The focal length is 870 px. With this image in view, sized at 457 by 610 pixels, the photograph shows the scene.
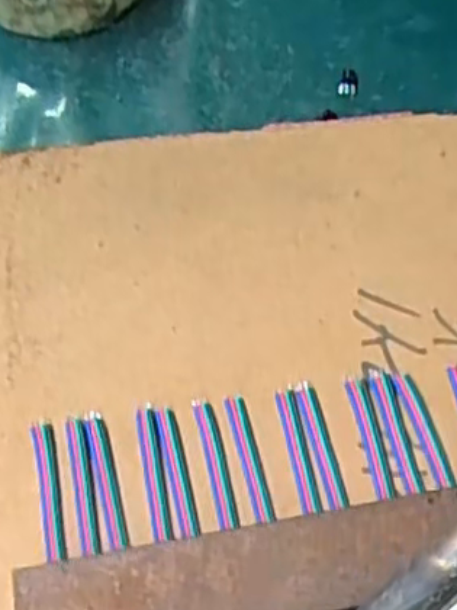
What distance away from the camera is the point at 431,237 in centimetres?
31.1

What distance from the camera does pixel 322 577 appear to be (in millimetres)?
241

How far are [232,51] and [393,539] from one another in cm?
22.6

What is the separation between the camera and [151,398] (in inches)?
11.40

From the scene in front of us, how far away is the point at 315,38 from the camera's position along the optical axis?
0.377m

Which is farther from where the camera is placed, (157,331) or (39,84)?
(39,84)

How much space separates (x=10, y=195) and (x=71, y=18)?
0.309ft

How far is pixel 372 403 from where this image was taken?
28.4cm

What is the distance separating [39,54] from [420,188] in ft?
0.580

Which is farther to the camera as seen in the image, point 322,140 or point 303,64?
point 303,64

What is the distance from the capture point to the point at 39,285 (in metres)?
0.310

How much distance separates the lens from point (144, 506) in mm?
274

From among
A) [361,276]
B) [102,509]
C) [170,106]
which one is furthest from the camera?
[170,106]

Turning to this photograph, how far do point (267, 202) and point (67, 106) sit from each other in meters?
0.105

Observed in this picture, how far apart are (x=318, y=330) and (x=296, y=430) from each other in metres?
0.037

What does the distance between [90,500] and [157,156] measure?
134 millimetres

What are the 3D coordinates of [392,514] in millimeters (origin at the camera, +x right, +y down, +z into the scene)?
(48, 61, 248)

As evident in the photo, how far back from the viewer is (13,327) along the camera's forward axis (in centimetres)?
30.4

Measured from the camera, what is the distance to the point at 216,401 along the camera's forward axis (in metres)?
0.287

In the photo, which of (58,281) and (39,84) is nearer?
(58,281)

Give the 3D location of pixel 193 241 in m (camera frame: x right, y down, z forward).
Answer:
(-0.013, -0.022, 0.318)

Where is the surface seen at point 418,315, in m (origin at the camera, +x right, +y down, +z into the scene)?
(0.065, 0.004, 0.297)

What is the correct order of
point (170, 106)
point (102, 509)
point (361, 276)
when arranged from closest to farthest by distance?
point (102, 509) → point (361, 276) → point (170, 106)
